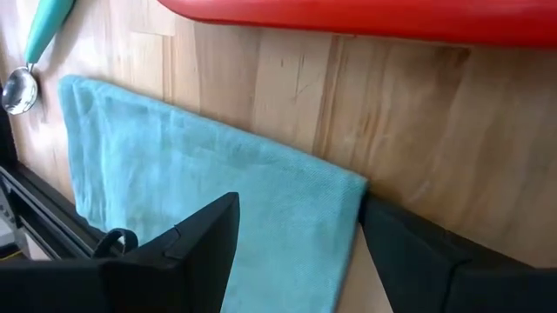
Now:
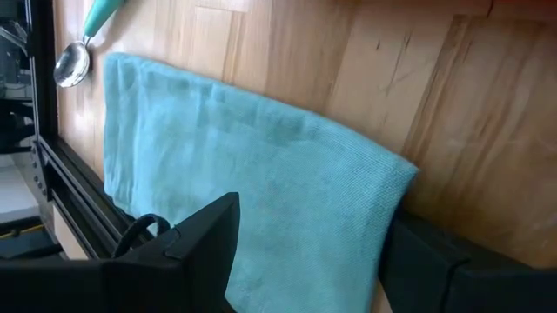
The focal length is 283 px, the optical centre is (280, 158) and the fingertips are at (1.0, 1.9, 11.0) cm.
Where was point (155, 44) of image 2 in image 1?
[99, 66]
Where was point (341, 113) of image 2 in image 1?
[263, 121]
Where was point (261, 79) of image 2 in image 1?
[196, 96]
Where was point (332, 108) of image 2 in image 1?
[255, 118]
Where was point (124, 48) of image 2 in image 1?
[70, 70]
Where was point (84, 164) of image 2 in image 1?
[51, 189]
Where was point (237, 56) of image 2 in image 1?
[172, 76]
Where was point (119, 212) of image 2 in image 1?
[94, 232]
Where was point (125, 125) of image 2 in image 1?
[89, 147]
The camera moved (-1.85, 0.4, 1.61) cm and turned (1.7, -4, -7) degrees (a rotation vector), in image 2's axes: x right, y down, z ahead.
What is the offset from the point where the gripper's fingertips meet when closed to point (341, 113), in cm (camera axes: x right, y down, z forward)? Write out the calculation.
In image 1: (263, 121)
Lens distortion: small
With the camera's turn undone = (263, 121) rotated by (-1.7, 4, 7) degrees = (287, 129)
Parallax in x = 287 - 341 = -54 px
Pixels from centre = 287 - 280 = 7 px
Depth = (focal length * move right - pixels from centre * move ahead) / parallax = (283 * (-1.85) - 7 * 1.61) / (-54) = (-523.55 - 11.27) / (-54) = -534.82 / (-54) = 9.9 cm
Right of the camera = (x - centre x) * depth / focal length = (341 - 280) * 9.9 / 283 = 2.1 cm
Down from the camera = (y - centre y) * depth / focal length = (113 - 158) * 9.9 / 283 = -1.6 cm
From the fingertips = (right, down, depth) - fingertips = (2.1, -1.6, 9.9) - (1.0, 1.9, 11.0) = (1.1, -3.5, -1.1) cm
Between the fingers? no
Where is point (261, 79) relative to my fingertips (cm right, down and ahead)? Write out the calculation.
In image 1: (196, 96)
Lens distortion: small
With the camera's turn undone = (196, 96) rotated by (-1.7, 4, 7) degrees = (225, 97)
Parallax in x = 225 - 261 = -36 px
Pixels from centre = 225 - 280 = -55 px
Depth = (focal length * move right - pixels from centre * move ahead) / parallax = (283 * (-1.85) - (-55) * 1.61) / (-36) = (-523.55 - (-88.55)) / (-36) = -435 / (-36) = 12.1 cm
Right of the camera = (x - centre x) * depth / focal length = (261 - 280) * 12.1 / 283 = -0.8 cm
Down from the camera = (y - centre y) * depth / focal length = (79 - 158) * 12.1 / 283 = -3.4 cm
From the fingertips = (right, down, depth) - fingertips = (-0.8, -3.4, 12.1) - (1.0, 1.9, 11.0) = (-1.8, -5.3, 1.1) cm
Between the fingers? no
